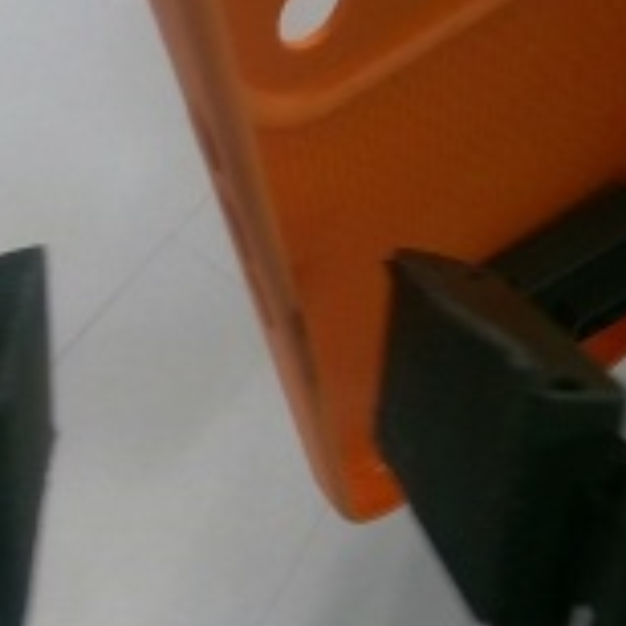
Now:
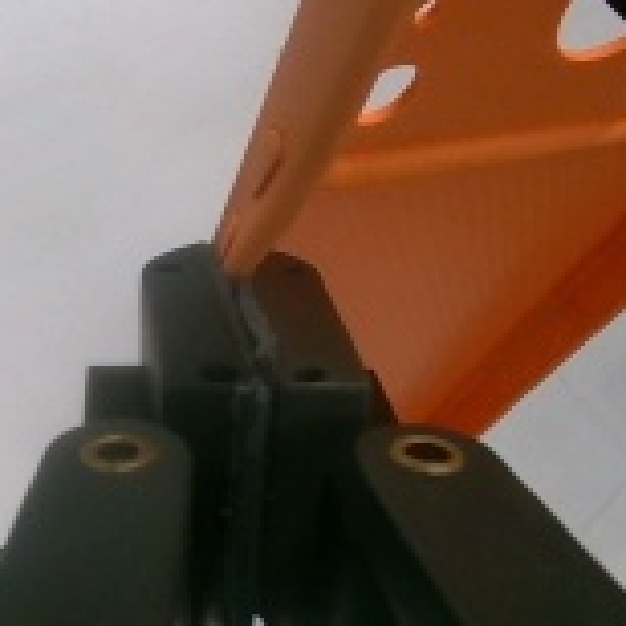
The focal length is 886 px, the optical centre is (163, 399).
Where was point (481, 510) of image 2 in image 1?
on the gripper
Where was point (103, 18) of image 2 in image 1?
out of view
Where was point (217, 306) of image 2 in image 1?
on the gripper
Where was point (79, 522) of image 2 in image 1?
on the gripper
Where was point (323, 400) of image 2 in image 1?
on the gripper
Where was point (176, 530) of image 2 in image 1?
on the gripper
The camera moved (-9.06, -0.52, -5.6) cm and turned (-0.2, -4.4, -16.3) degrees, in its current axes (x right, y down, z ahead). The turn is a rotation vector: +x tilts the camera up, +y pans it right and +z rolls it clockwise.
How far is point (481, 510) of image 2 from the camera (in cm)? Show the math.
Same point in image 1: it moves with the camera, so can't triangulate
Estimated depth ≈ 7.3 cm
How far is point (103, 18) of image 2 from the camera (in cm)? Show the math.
Same point in image 1: out of view, so can't triangulate
Estimated depth ≈ 35.6 cm
